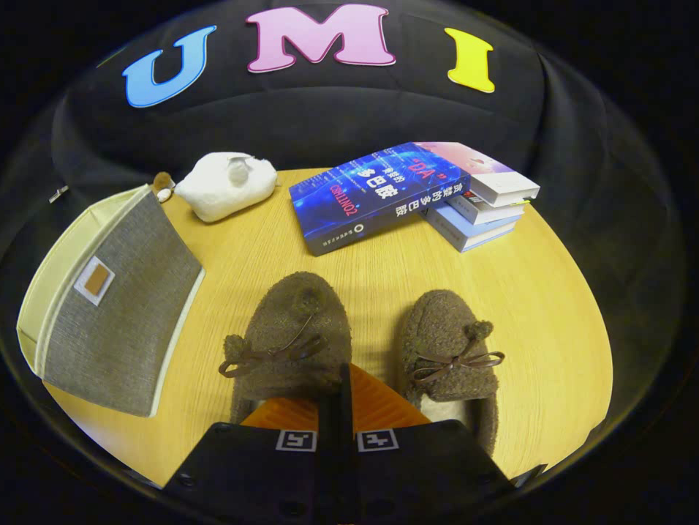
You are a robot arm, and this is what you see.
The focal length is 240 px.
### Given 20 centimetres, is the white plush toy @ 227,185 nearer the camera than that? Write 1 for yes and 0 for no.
0

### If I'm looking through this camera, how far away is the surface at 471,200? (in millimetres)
329

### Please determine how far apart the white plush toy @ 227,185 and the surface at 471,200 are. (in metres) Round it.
0.40

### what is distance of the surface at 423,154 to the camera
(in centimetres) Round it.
37

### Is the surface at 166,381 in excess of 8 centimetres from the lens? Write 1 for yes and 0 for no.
1

